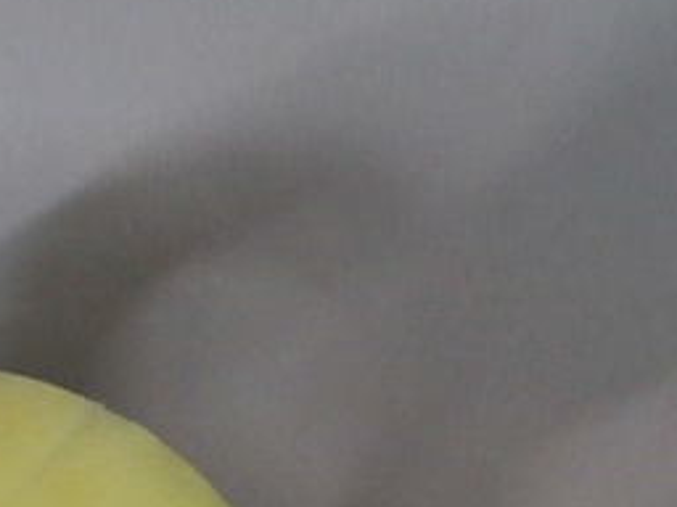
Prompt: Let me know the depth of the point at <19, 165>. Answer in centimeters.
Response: 21.1 centimeters

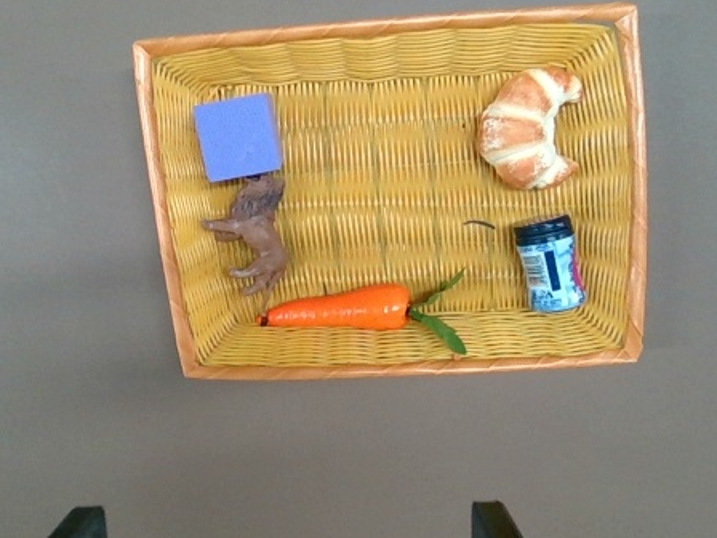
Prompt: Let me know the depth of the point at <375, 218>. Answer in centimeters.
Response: 57.0 centimeters

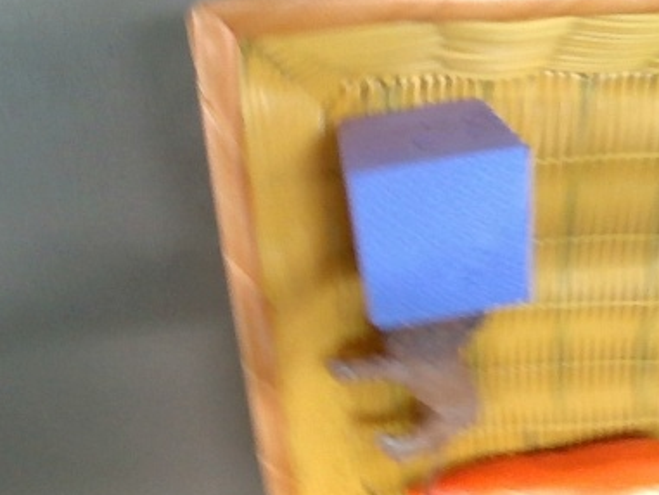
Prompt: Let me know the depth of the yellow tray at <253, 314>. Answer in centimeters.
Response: 24.0 centimeters

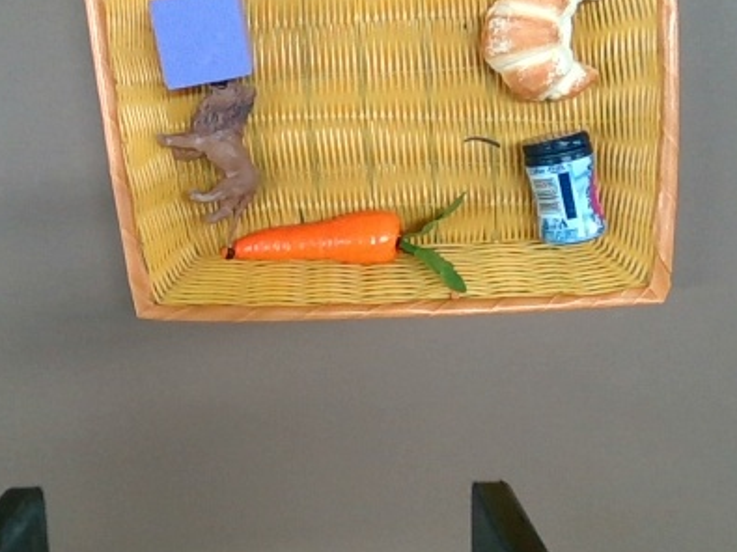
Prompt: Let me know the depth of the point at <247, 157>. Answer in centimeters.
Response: 54.2 centimeters

